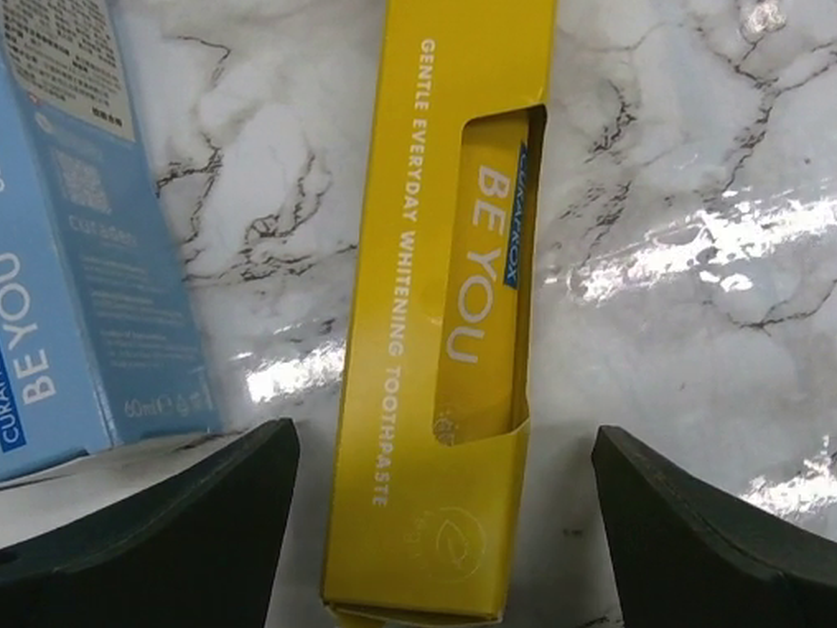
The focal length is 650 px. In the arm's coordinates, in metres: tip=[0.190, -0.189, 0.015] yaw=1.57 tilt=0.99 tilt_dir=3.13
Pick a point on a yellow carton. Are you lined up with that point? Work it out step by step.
Yellow carton: at (434, 414)
Where the gripper would land if it went straight down: (441, 445)
Offset right in the picture: about 0.000 m
Offset up in the picture: about 0.005 m
Picture right, in the arm's axes = (cos(yaw), sin(yaw)) = (cos(1.57), sin(1.57)) = (0.001, 1.000)
Picture up, in the arm's axes = (-sin(yaw), cos(yaw)) = (-1.000, 0.001)
Move = offset right * picture right + offset up * picture up = 0.000 * (0.001, 1.000) + 0.005 * (-1.000, 0.001) = (-0.005, 0.000) m
New position = tip + move = (0.190, -0.189) + (-0.005, 0.000) = (0.185, -0.189) m
Length of the move = sqrt((-0.005)^2 + 0.000^2) = 0.005 m
Lined up (within 0.02 m)? 0.005 < 0.02, so yes
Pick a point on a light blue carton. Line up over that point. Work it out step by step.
Light blue carton: at (71, 360)
Where the gripper would land if it went straight down: (441, 445)
Offset right in the picture: about -0.065 m
Offset up in the picture: about 0.016 m
Picture right, in the arm's axes = (cos(yaw), sin(yaw)) = (cos(1.57), sin(1.57)) = (0.001, 1.000)
Picture up, in the arm's axes = (-sin(yaw), cos(yaw)) = (-1.000, 0.001)
Move = offset right * picture right + offset up * picture up = -0.065 * (0.001, 1.000) + 0.016 * (-1.000, 0.001) = (-0.016, -0.065) m
New position = tip + move = (0.190, -0.189) + (-0.016, -0.065) = (0.174, -0.254) m
Length of the move = sqrt((-0.016)^2 + (-0.065)^2) = 0.067 m
Lined up before moving (within 0.02 m)? 0.067 >= 0.02, so no
